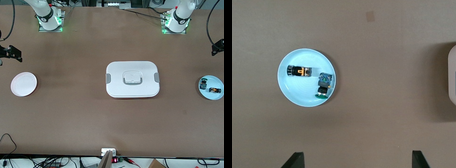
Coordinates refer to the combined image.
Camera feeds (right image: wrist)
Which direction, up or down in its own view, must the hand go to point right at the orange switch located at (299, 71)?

Up

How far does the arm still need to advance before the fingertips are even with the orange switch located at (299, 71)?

39.0cm

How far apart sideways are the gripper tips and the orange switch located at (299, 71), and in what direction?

20.4cm left

